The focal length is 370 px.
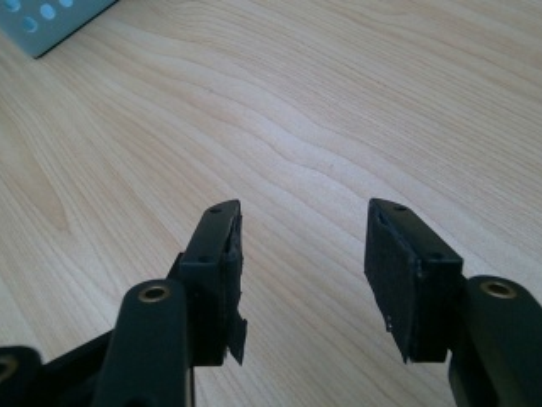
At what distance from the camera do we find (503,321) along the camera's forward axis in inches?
2.35

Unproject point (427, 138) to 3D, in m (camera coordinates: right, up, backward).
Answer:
(0.080, 0.033, -0.187)

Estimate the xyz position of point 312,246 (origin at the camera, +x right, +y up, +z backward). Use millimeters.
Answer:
(19, -20, -170)

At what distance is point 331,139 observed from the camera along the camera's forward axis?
0.196m

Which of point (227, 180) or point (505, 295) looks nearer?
point (505, 295)

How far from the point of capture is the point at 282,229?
17.6cm

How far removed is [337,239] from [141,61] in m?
0.180

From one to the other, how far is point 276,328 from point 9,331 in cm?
12.8

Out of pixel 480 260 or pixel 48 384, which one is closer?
pixel 48 384

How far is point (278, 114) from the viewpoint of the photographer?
20.9 cm

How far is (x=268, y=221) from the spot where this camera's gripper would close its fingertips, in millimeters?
68

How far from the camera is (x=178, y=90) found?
22.9cm

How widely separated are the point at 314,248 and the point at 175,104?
125mm

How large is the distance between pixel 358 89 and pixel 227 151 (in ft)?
0.269

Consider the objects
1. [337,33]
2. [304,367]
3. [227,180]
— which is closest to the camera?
[304,367]

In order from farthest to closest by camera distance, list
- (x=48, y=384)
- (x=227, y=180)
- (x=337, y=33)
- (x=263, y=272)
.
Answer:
(x=337, y=33) > (x=227, y=180) > (x=263, y=272) > (x=48, y=384)

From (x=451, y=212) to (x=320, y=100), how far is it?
9.2 cm

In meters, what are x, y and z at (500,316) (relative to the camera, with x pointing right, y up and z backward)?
(0.038, -0.019, -0.061)

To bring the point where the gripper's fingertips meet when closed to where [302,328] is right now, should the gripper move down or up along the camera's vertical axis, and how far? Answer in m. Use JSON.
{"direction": "down", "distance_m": 0.046}

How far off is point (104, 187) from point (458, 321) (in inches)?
7.39

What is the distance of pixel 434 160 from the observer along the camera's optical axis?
18.1 cm

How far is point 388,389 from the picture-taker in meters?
0.140

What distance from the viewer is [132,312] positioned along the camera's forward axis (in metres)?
0.064

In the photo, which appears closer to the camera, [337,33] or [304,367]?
[304,367]

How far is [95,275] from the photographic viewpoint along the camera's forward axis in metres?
0.180

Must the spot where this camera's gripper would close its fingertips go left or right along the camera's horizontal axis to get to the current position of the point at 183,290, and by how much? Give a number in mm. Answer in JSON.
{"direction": "left", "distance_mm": 26}

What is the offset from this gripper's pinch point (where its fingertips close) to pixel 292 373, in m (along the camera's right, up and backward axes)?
(-0.001, -0.062, -0.035)
